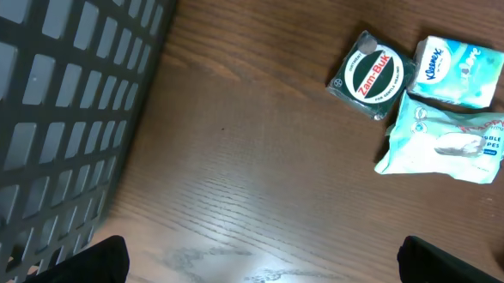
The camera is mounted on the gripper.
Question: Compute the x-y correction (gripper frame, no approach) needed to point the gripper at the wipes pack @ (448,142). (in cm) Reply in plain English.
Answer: Aligning the claw with the wipes pack @ (448,142) in the end effector's frame takes 17.6 cm right and 3.1 cm down.

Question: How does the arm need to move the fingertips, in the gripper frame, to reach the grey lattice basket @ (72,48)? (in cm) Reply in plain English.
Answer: The end effector reaches the grey lattice basket with its fingertips after moving 10.4 cm left, 5.8 cm up and 9.4 cm forward.

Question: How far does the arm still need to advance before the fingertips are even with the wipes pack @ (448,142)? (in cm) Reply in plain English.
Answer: The gripper's remaining advance to be level with the wipes pack @ (448,142) is 16.7 cm.

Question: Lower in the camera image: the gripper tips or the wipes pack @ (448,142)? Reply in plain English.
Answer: In the camera image, the gripper tips appear lower than the wipes pack @ (448,142).

